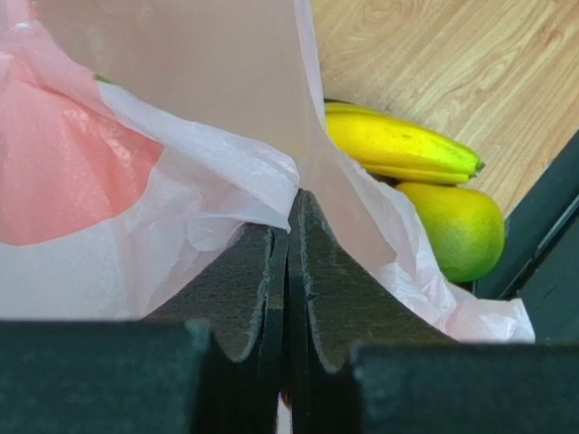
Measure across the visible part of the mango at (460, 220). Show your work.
Actual size ≈ 5.7 cm
Opposite edges: (441, 186), (488, 272)
Apparent size = √((488 − 441)² + (272 − 186)²) = 98 px
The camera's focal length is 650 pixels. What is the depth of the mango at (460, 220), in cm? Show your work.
Depth = focal length × actual size ÷ apparent size = 650 × 5.7 ÷ 98 = 37.8 cm
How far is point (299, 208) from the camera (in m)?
0.132
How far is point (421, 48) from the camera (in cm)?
46.5
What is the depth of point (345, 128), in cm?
36.3
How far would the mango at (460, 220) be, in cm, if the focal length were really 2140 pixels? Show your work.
Depth = focal length × actual size ÷ apparent size = 2140 × 5.7 ÷ 98 = 124.5 cm
